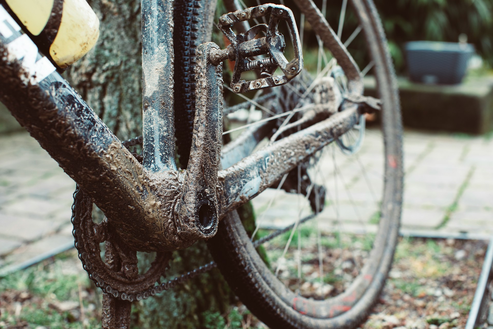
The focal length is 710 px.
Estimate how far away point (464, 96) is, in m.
3.21
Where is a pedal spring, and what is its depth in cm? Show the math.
Position in the image: (260, 64)
Opposite edges: (245, 66), (274, 61)
Span in the image = √((274 - 245)² + (66 - 61)²) = 29 px
Physical span ≈ 3.8 cm
Distance = focal length × physical span / span in the image = 710 × 3.8 / 29 = 93.0 cm
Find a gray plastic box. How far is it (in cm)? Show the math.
Position in the image: (437, 61)
Opposite edges: (407, 61), (468, 60)
Span in the image = √((468 - 407)² + (61 - 60)²) = 61 px
Physical span ≈ 28.9 cm
Distance = focal length × physical span / span in the image = 710 × 28.9 / 61 = 336.4 cm
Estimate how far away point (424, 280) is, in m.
1.54
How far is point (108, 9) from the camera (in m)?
1.23
